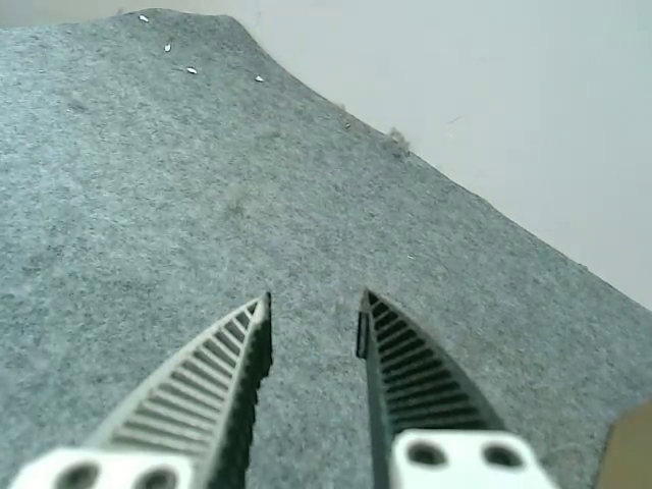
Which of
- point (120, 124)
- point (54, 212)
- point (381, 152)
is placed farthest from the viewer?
point (381, 152)

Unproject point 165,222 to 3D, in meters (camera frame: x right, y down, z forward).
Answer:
(-0.099, -0.015, 0.287)

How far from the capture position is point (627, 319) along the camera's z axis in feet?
1.266

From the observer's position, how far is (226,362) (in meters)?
0.103

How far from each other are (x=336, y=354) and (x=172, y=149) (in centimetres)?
19.6

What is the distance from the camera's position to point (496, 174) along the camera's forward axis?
43.2 centimetres

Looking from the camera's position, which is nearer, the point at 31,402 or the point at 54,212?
the point at 31,402

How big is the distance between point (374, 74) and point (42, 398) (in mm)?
386

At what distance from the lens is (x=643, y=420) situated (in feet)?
0.830

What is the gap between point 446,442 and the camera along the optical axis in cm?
7.5

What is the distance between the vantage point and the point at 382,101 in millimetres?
459

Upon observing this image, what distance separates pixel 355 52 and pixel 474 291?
0.263m

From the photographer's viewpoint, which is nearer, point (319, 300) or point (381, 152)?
point (319, 300)

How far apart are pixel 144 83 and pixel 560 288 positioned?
39.0cm

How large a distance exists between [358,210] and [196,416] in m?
0.289

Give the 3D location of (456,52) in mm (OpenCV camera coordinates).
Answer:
(115, -170, 403)

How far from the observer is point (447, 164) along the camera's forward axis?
452mm

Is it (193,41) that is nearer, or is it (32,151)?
(32,151)

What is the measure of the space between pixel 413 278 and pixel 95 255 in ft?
0.671

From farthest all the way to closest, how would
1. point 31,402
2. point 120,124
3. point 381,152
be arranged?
1. point 381,152
2. point 120,124
3. point 31,402

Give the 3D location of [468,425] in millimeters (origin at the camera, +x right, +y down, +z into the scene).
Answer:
(26, 33, 84)

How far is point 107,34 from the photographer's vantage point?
429mm

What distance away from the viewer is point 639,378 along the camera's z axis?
33.6cm
